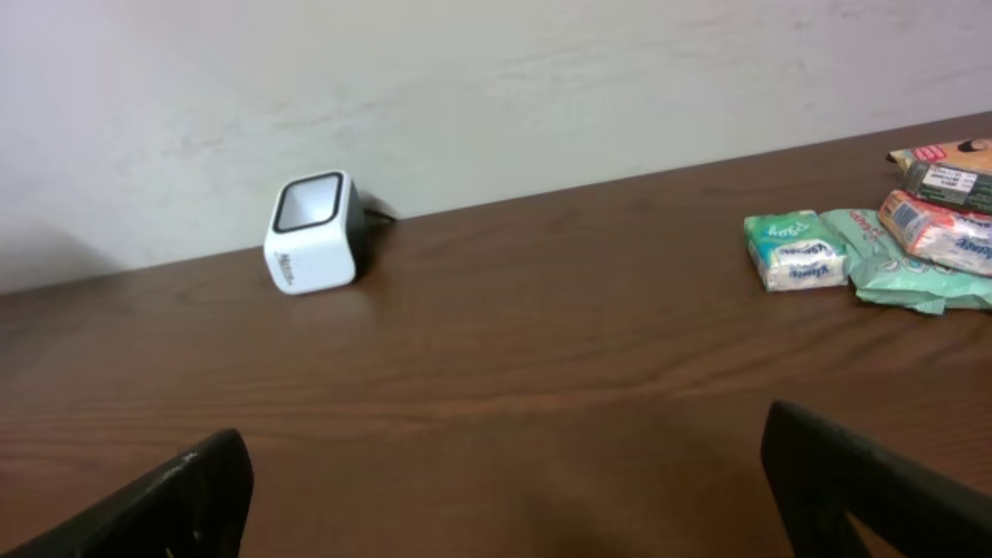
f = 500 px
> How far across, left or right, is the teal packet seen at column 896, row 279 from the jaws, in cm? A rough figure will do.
Right 26 centimeters.
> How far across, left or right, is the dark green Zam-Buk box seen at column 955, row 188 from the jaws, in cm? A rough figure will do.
Right 30 centimeters.
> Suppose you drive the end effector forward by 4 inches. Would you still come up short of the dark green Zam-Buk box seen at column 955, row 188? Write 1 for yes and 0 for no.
1
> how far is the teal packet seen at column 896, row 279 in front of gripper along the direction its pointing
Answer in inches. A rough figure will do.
9 inches.
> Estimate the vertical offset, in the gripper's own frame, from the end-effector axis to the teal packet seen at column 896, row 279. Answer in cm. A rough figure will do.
Down 6 centimeters.
